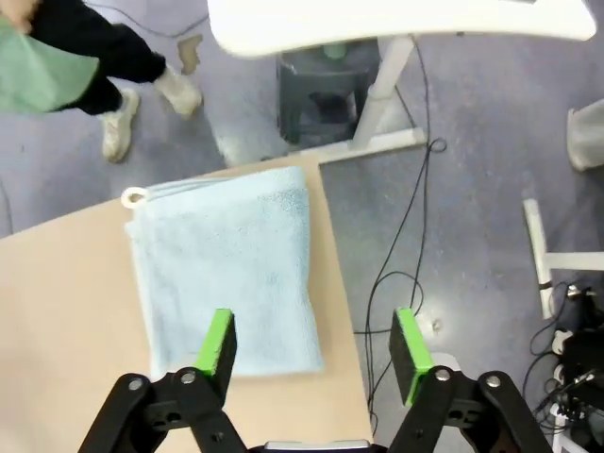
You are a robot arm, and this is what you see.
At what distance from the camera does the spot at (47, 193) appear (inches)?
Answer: 49.2
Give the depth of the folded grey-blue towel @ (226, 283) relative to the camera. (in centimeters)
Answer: 29.4
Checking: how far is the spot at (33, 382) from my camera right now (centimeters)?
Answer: 31.9
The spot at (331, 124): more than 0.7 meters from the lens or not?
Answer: Yes
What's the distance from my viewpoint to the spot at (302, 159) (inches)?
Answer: 12.9
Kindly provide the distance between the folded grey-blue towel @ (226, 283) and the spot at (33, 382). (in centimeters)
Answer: 33.1
